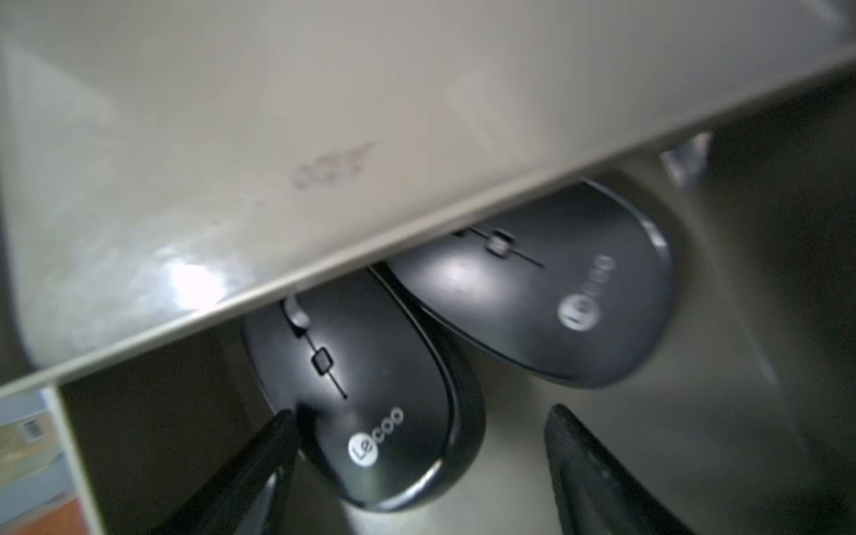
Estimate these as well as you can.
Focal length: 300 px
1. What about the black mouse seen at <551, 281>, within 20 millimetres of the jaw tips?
no
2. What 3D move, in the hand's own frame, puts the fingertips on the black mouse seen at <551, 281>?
right: 38 millimetres, up: 44 millimetres and forward: 13 millimetres
